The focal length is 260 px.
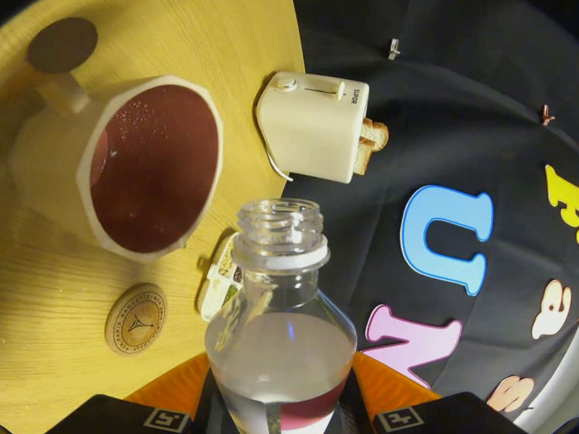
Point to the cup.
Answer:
(142, 169)

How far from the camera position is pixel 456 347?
21.58 inches

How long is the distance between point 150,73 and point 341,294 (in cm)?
64.2

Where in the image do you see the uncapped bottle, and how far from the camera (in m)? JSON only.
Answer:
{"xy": [279, 327], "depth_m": 0.081}

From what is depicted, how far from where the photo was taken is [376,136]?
1.364 feet

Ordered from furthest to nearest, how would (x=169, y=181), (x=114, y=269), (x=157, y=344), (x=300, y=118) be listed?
(x=300, y=118) → (x=157, y=344) → (x=114, y=269) → (x=169, y=181)

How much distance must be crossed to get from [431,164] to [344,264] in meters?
0.429

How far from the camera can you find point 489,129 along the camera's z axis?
0.701m

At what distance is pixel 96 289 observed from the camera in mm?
173

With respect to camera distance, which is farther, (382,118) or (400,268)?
(382,118)

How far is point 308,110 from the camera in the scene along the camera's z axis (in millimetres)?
338

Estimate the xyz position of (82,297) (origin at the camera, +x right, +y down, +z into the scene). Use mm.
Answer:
(-170, 71, 158)

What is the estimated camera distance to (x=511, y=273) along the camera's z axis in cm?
58.0

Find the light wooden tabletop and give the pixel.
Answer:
(5, 293)

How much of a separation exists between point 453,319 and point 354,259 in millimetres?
354

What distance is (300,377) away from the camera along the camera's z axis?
0.242 ft

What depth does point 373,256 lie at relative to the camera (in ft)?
2.129

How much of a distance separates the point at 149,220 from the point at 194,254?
220mm

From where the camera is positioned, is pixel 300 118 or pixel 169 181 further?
pixel 300 118

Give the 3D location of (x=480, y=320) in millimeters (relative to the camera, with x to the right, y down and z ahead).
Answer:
(556, 326, 560)
